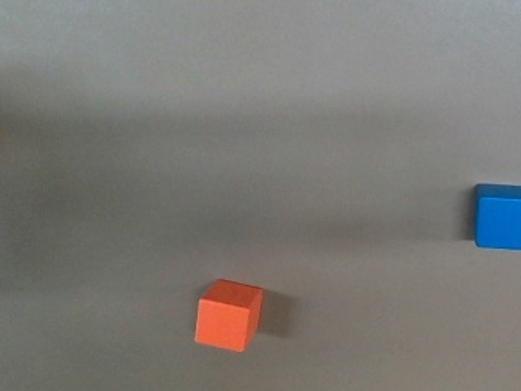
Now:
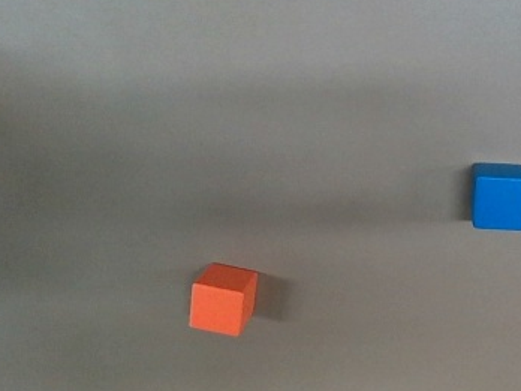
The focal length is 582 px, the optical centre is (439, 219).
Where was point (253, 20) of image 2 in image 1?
[266, 43]
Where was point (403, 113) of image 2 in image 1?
[409, 134]
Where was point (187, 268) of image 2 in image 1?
[194, 284]
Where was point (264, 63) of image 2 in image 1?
[274, 85]
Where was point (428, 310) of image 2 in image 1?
[430, 328]
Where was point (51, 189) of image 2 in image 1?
[62, 205]
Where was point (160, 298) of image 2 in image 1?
[166, 314]
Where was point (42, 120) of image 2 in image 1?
[57, 138]
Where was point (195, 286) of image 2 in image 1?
[201, 302]
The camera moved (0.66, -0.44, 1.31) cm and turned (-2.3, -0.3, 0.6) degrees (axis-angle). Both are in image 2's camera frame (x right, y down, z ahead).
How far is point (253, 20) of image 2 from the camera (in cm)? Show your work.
Match in image 1: (266, 43)
Lens distortion: small
Without the rotation = (266, 43) rotated by (2.3, 0.3, -0.6) degrees = (265, 19)
Parallax in x = 265 - 253 = 12 px
Pixels from centre = 265 - 439 = -174 px
Depth = (focal length * move right - pixels from centre * move ahead) / parallax = (582 * 0.66 - (-174) * 1.31) / 12 = (384.12 - (-227.94)) / 12 = 612.06 / 12 = 51.0 cm
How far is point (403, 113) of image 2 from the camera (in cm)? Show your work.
Match in image 1: (409, 134)
Lens distortion: small
Without the rotation = (409, 134) rotated by (2.3, 0.3, -0.6) degrees = (411, 110)
Parallax in x = 411 - 403 = 8 px, too small to triangulate
Depth ≈ 53.8 cm
